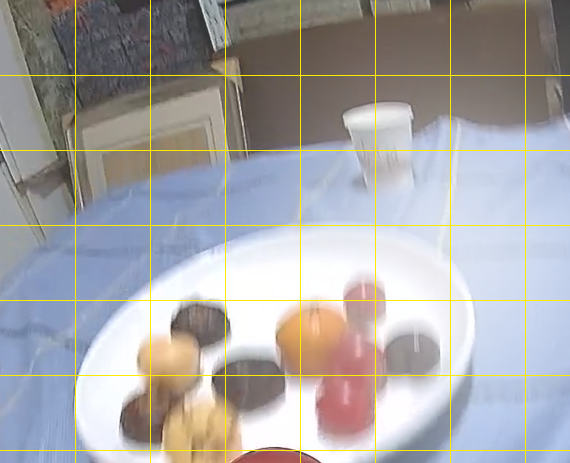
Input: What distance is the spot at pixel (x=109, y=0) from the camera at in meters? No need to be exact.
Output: 1.6 metres, roughly.
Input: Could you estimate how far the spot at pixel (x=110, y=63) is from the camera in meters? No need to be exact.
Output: 1.7 metres from the camera.
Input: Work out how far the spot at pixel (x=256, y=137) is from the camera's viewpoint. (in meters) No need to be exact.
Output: 1.5 metres, roughly.
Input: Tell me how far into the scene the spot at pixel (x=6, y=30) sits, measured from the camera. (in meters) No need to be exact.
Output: 1.5 metres, roughly.
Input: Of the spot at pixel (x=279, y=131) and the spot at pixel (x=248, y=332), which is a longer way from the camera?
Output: The farther one is the spot at pixel (x=279, y=131).
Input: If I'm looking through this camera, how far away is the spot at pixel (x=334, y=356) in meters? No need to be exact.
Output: That's 0.3 metres.
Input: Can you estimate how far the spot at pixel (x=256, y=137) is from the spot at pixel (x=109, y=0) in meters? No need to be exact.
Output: 0.7 metres
